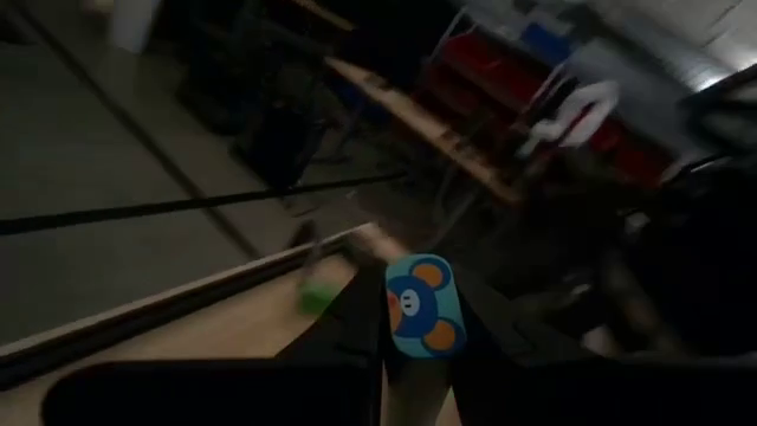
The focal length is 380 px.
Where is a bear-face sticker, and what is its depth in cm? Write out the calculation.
Location: (421, 309)
Edge pixels: (411, 256), (434, 358)
Apparent size = √((434 - 411)² + (358 - 256)²) = 105 px
True size ≈ 2.5 cm
Distance = focal length × true size / apparent size = 380 × 2.5 / 105 = 9.0 cm
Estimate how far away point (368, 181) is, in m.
3.43
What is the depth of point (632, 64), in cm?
345.3
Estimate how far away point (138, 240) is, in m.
1.56
